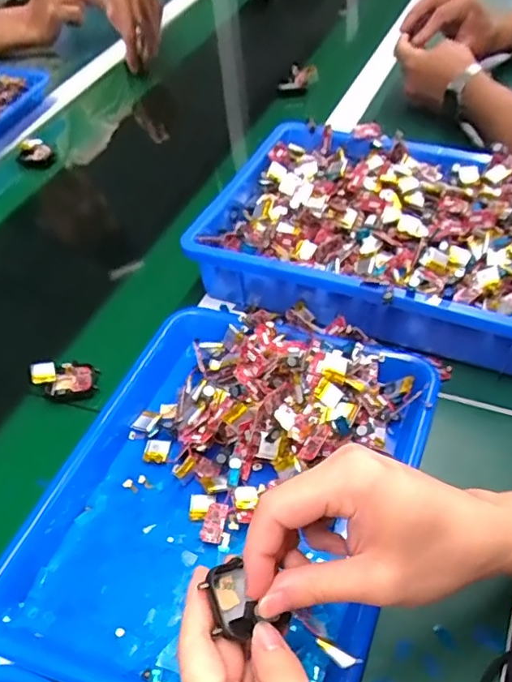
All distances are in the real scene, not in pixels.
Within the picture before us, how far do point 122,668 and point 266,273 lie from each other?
34.7cm

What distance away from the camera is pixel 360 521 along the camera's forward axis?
0.216 meters

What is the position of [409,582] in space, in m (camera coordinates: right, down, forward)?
(0.069, 0.108, 0.213)

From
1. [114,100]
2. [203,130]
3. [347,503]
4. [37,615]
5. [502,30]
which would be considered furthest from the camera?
[203,130]

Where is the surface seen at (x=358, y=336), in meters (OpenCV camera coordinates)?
(0.088, 0.005, 0.470)

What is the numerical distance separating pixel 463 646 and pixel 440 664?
0.022 metres

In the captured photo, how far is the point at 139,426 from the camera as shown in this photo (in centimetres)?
43.8

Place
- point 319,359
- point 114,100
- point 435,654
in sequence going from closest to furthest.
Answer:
1. point 435,654
2. point 319,359
3. point 114,100

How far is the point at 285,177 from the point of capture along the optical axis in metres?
0.605

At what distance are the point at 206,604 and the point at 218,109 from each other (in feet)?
4.966

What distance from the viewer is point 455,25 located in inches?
31.65

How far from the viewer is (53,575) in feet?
1.148

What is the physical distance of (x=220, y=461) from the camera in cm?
39.7

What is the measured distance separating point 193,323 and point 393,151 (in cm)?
28.7

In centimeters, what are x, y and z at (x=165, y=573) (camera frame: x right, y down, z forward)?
(-6.4, 16.4, 34.1)

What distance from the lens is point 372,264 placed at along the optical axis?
0.508 meters

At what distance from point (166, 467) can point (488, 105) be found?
59.0cm

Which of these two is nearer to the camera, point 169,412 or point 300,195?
point 169,412

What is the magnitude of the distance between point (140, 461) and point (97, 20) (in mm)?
850

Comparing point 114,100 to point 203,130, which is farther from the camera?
point 203,130

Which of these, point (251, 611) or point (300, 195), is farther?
point (300, 195)

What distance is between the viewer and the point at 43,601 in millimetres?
334

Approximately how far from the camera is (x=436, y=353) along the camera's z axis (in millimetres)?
485
